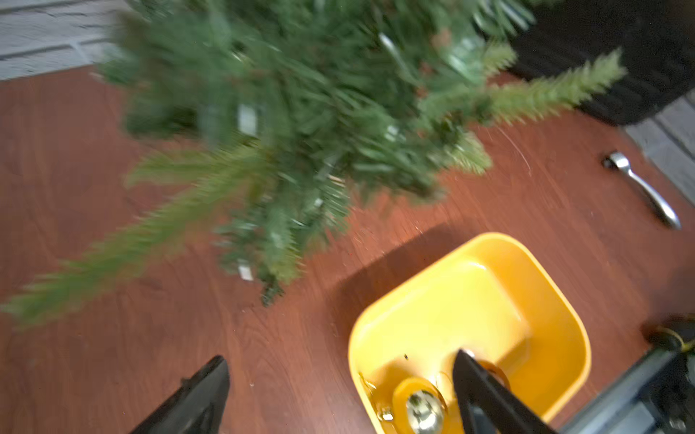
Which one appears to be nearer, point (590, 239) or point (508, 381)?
point (508, 381)

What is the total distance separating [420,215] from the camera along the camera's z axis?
13.98 inches

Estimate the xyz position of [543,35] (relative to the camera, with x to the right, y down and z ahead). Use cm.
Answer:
(34.3, -30.0, 41.4)

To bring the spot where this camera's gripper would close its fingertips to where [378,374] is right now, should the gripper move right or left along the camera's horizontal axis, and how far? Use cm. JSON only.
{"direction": "right", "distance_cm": 4.1}

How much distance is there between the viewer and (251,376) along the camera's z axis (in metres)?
0.268

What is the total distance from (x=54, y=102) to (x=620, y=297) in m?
0.862

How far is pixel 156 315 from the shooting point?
277 mm

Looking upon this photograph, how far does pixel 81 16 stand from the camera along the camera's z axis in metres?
0.351

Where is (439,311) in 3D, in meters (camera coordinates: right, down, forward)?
(0.123, 0.104, 0.309)

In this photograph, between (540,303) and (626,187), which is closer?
(540,303)

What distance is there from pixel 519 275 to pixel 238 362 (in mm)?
347

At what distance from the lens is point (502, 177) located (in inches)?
15.63

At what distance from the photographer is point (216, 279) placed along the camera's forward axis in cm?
29.6

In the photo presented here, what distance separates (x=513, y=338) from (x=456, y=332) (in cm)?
7.6

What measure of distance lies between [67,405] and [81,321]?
0.246 ft

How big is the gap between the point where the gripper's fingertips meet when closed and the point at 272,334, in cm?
21.6

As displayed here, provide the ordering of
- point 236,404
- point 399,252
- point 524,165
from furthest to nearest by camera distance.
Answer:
point 524,165, point 399,252, point 236,404

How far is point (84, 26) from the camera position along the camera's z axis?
0.360 metres

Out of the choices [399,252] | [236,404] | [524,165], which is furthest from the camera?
[524,165]

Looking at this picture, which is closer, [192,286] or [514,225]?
[192,286]

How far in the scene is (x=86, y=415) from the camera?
9.50 inches

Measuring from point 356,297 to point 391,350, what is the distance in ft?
0.228

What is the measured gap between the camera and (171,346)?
26.8 cm

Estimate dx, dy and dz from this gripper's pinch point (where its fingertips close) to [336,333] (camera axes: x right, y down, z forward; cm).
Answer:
(-0.7, 7.3, 19.5)

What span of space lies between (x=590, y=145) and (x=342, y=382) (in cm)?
56.8

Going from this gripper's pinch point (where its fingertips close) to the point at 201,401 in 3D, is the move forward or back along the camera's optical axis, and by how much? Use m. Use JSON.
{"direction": "back", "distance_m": 0.023}

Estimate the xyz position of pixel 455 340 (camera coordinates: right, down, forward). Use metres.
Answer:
(0.140, 0.135, 0.299)
